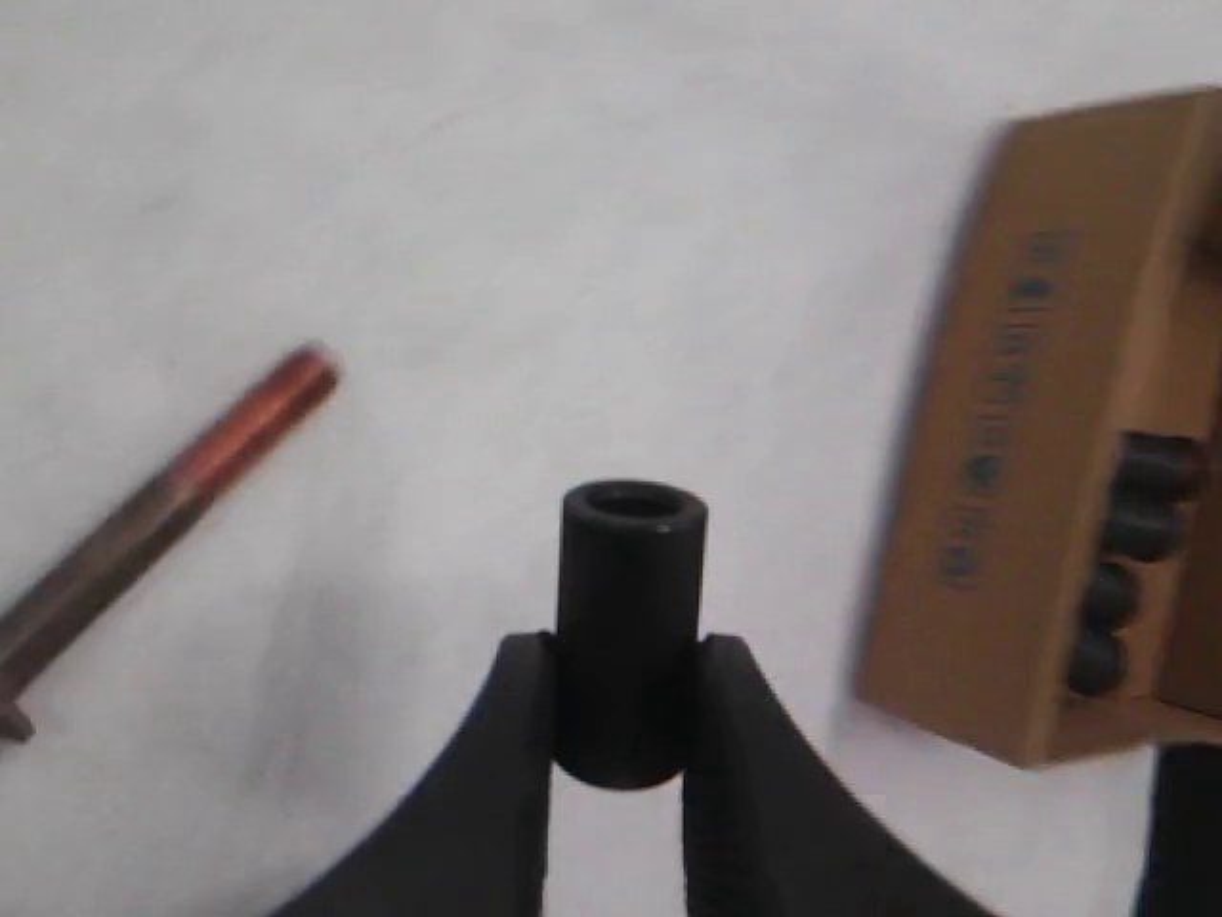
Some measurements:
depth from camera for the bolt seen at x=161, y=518 134 millimetres.
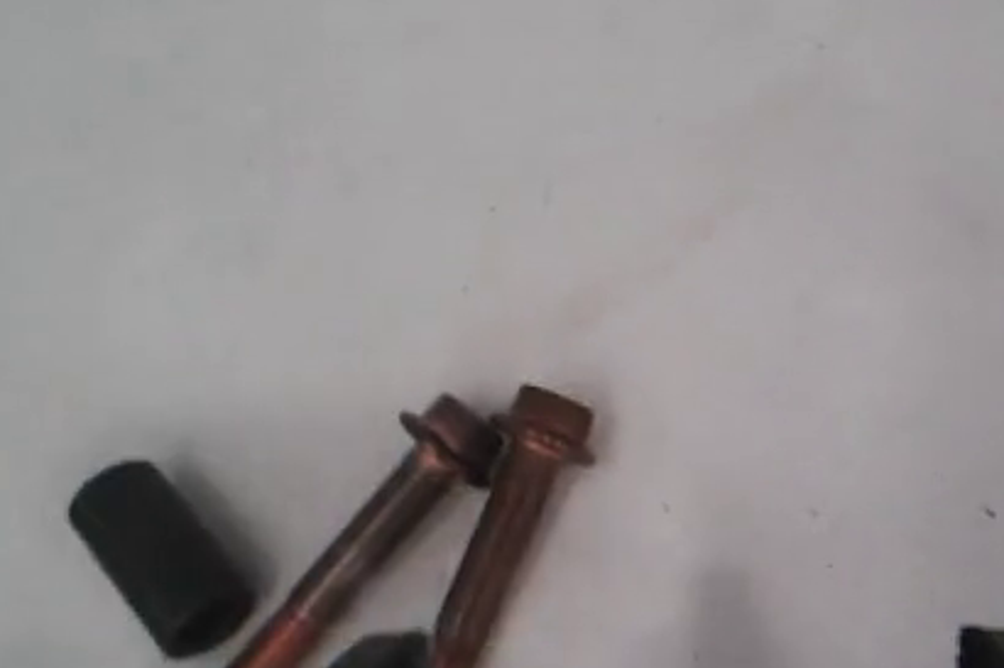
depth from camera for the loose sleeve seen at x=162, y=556 199 millimetres.
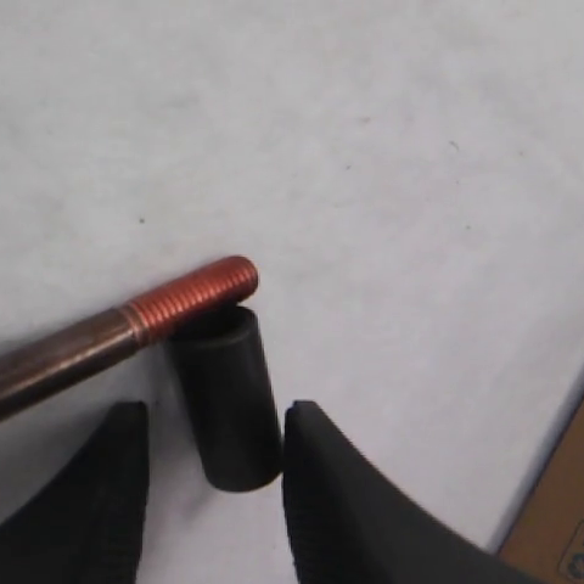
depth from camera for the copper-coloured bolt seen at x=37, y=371 101 millimetres.
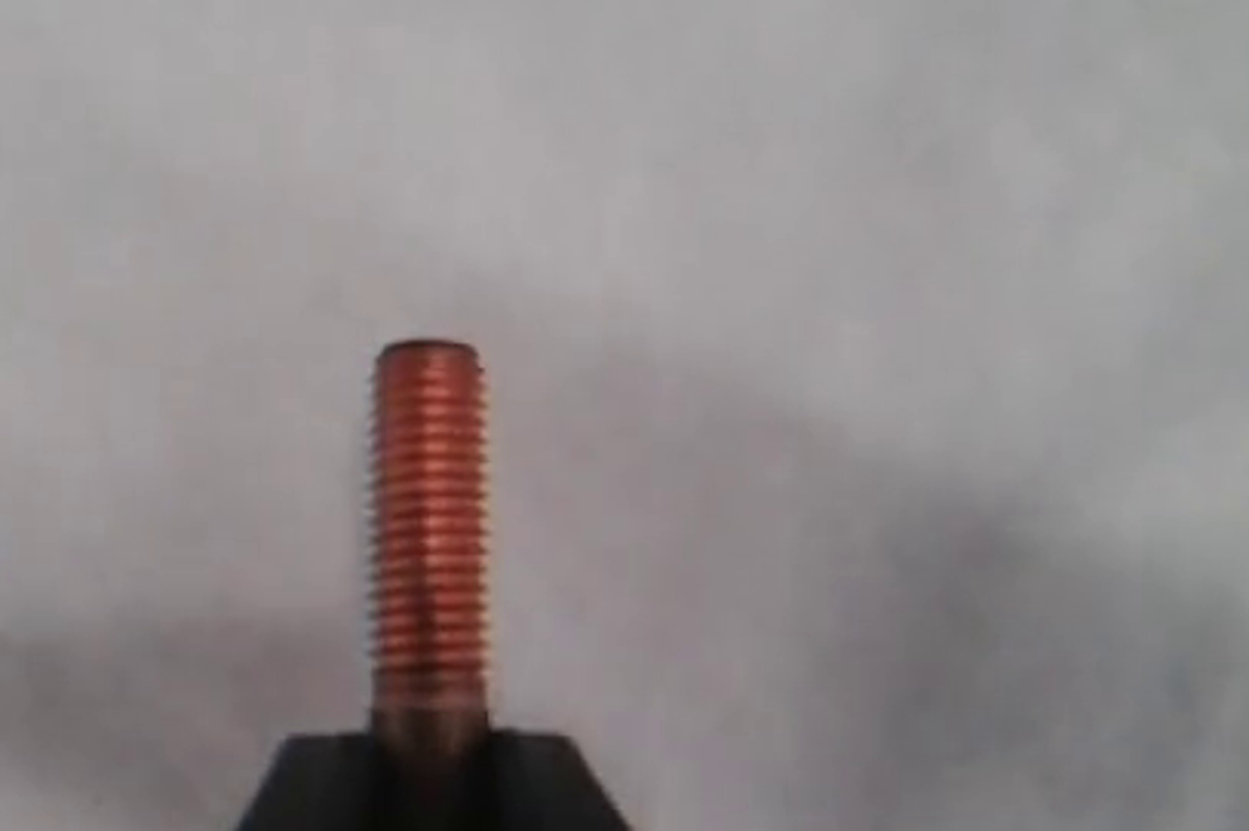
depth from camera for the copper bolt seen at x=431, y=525 110 millimetres.
